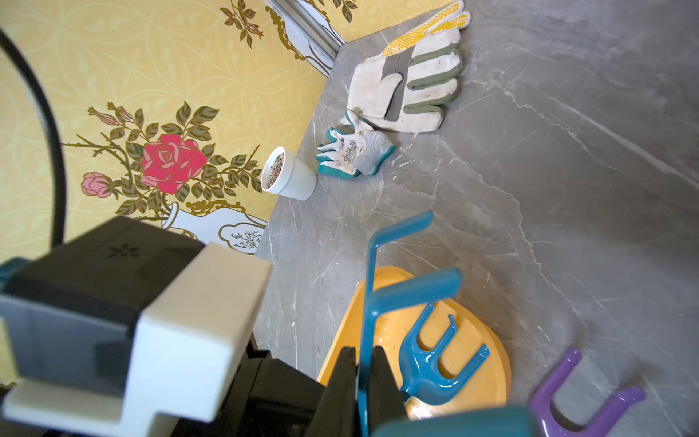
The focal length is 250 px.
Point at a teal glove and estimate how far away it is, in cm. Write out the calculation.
Pixel: (355, 153)
Edges: (334, 176), (371, 126)
Size in pixels = √((371 − 334)² + (176 − 126)²) = 62 px
Actual size ≈ 11.0 cm
Distance from the camera = focal length × actual size ÷ size in pixels = 250 × 11.0 ÷ 62 = 44.4 cm
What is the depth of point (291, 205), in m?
0.586
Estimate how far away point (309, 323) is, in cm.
42.2
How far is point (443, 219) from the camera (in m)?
0.308
